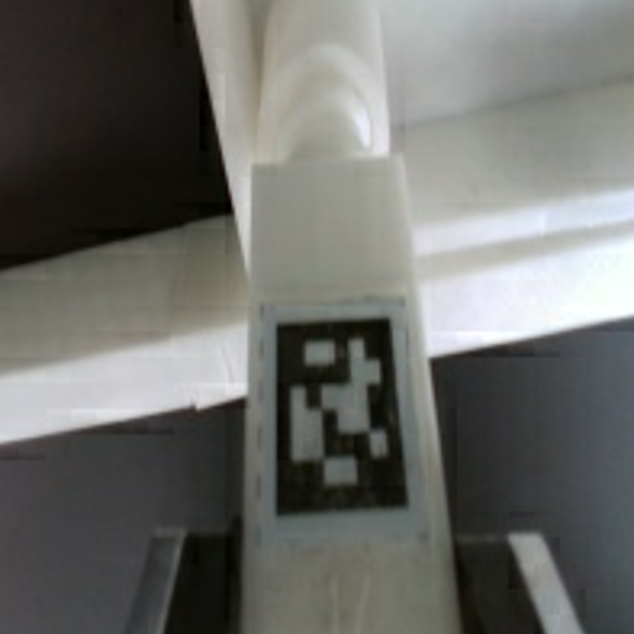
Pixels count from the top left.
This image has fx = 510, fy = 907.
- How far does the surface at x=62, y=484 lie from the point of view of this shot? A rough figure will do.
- Approx. 26 centimetres.
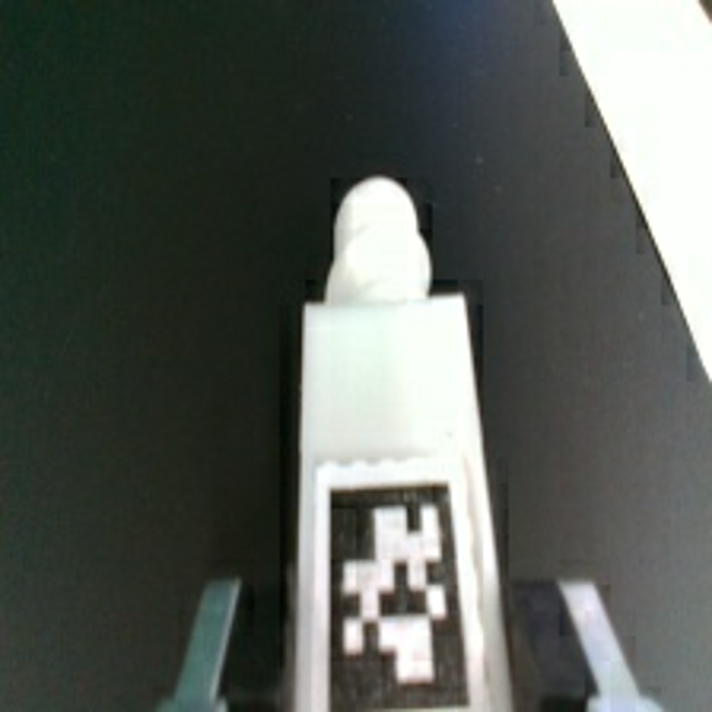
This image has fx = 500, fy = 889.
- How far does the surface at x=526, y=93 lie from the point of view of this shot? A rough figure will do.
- Approx. 17 centimetres.
